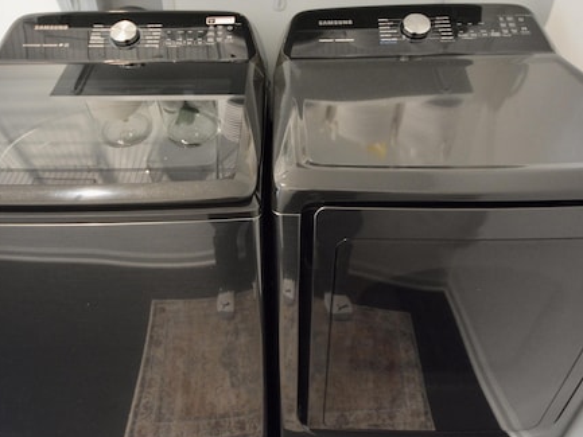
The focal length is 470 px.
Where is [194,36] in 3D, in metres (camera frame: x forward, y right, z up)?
(1.16, -0.24, 0.46)

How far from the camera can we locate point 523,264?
82cm

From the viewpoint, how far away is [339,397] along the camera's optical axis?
105 cm

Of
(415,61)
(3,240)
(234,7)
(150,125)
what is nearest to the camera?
(3,240)

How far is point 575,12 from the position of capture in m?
1.20

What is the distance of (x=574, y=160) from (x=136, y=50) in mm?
973

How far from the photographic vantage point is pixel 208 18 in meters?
1.16

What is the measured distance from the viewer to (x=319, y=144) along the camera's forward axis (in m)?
0.78

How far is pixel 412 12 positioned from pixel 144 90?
68 cm

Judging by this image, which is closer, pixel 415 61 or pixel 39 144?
pixel 39 144

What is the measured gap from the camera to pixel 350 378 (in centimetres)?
101

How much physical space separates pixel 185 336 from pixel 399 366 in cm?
45

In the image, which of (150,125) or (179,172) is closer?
(179,172)

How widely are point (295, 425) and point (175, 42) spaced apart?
971mm

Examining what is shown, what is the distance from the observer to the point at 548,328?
0.93 meters

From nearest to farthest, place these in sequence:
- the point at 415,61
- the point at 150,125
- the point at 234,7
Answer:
the point at 150,125 < the point at 415,61 < the point at 234,7

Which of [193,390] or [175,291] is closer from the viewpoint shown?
[175,291]

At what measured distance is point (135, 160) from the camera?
80 centimetres

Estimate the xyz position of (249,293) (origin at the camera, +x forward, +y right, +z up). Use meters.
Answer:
(0.84, -0.08, -0.13)

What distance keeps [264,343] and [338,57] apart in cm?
69

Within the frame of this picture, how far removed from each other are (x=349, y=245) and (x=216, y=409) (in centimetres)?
55

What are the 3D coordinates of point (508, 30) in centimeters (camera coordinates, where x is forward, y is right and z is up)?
(115, 53, 46)

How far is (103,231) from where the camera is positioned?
74cm
